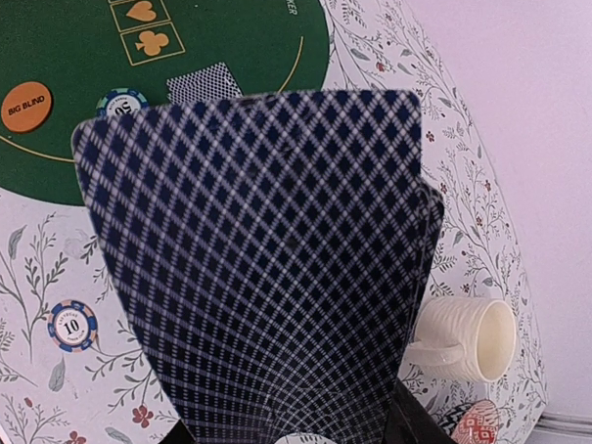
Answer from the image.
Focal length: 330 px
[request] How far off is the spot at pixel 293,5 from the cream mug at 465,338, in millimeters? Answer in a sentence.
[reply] The estimated distance from the spot at pixel 293,5 to the cream mug at 465,338 is 427 mm.
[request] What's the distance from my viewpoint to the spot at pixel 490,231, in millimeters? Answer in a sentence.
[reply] The picture puts the spot at pixel 490,231 at a depth of 452 mm.
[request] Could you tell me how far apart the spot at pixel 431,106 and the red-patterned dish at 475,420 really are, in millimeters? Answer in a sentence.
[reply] The spot at pixel 431,106 and the red-patterned dish at 475,420 are 441 mm apart.
